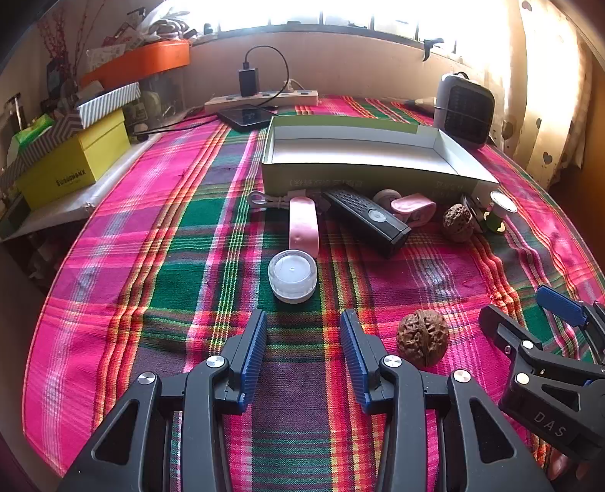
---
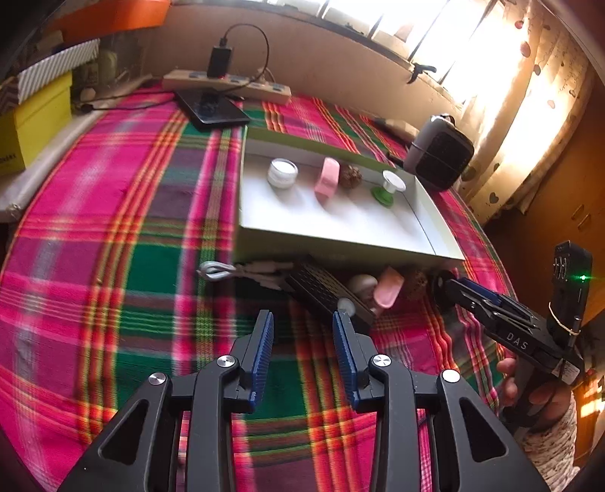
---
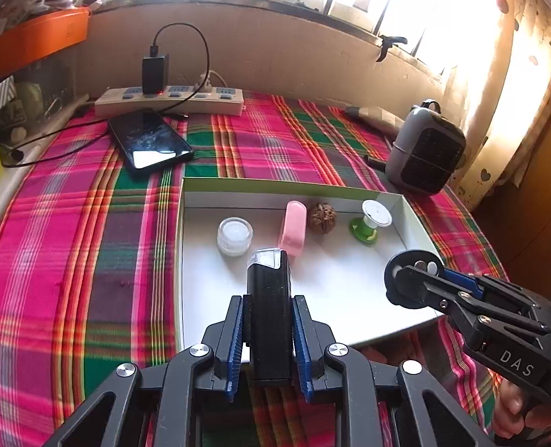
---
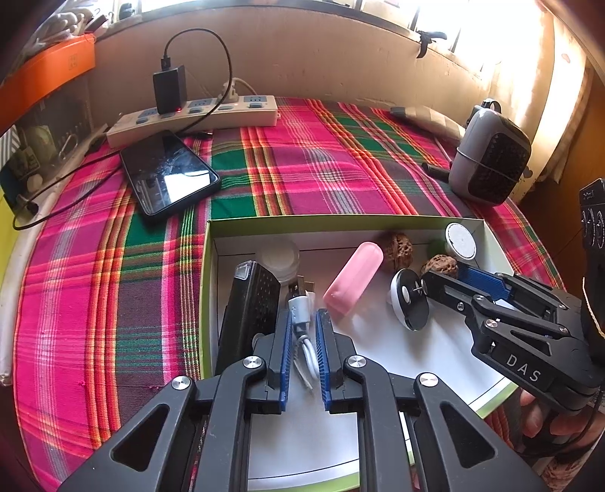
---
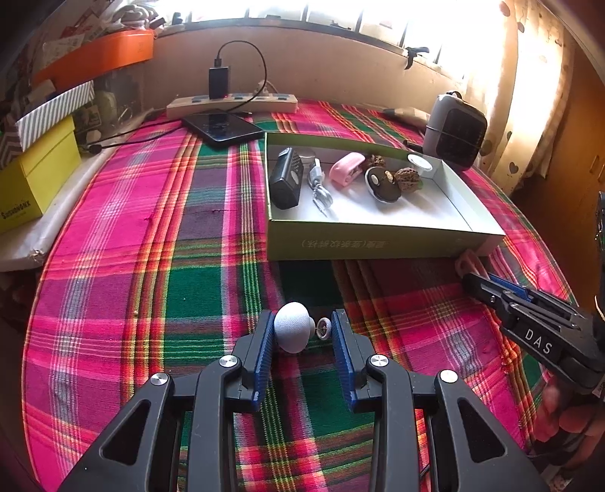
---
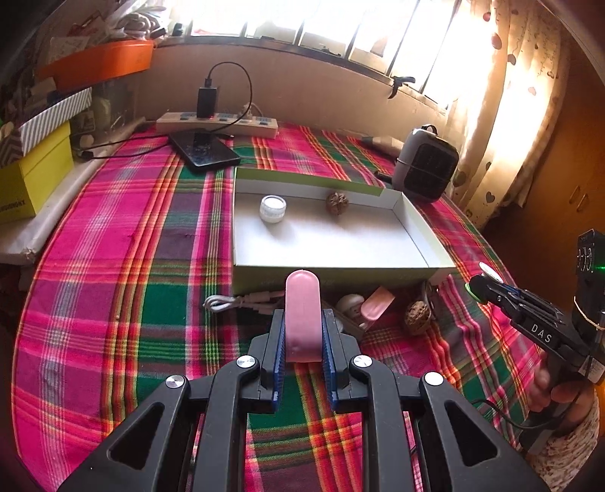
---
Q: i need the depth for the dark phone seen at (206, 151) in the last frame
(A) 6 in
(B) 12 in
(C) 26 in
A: B
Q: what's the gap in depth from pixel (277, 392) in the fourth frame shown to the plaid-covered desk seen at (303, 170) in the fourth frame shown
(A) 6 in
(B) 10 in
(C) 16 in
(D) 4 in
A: A
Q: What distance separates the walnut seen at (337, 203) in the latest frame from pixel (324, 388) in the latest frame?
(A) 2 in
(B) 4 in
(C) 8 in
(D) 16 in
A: C
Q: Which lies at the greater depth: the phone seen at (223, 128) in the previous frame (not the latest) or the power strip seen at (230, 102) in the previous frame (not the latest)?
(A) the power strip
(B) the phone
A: A
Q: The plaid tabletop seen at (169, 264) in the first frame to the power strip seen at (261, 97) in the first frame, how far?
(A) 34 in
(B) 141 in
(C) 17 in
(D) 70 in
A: C
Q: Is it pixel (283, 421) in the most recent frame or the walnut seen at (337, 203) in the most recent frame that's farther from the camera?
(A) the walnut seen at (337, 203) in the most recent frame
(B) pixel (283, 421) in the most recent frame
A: A
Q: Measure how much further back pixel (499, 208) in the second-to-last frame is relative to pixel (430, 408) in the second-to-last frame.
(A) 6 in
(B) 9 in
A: B
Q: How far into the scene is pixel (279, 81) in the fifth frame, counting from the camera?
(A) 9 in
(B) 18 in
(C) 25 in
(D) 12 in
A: B
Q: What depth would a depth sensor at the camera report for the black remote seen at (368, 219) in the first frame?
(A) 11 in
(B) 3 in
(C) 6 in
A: C
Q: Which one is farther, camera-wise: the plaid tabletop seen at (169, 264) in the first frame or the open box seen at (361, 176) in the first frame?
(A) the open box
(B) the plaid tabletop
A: A
